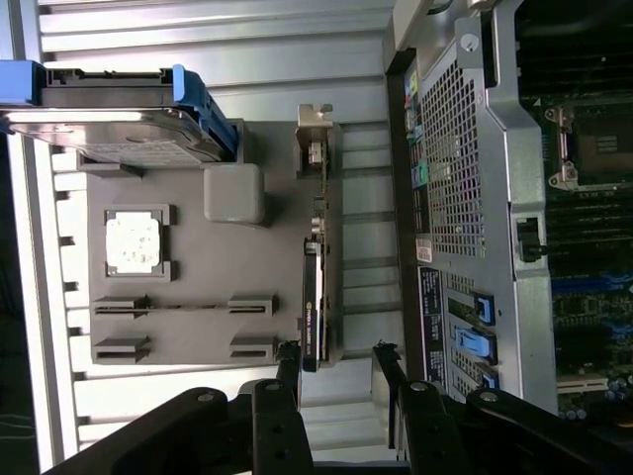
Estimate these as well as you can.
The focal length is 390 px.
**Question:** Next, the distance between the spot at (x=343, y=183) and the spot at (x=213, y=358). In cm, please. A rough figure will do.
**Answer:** I get 19 centimeters.

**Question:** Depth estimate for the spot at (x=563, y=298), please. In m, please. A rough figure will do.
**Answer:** Close to 0.32 meters.

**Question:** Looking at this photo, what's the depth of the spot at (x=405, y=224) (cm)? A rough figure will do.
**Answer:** I'd say 32 centimeters.

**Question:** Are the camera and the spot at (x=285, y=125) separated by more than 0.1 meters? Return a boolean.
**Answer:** True

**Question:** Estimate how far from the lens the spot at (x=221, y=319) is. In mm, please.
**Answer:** Looks like 334 millimeters.

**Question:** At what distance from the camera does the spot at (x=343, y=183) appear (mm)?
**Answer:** Around 340 millimeters.

